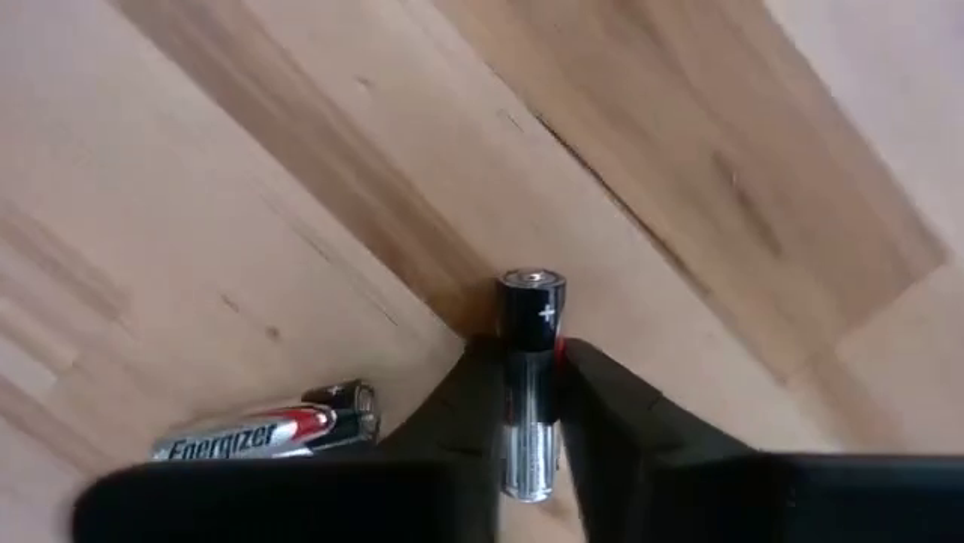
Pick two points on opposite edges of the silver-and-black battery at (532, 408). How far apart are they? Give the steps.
Real span ≈ 4.9 cm
Opposite edges: (532, 269), (532, 501)
Span in pixels = 501 - 269 = 232 px
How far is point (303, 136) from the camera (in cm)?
9.2
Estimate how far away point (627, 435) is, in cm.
6.4
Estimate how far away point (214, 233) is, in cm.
9.7
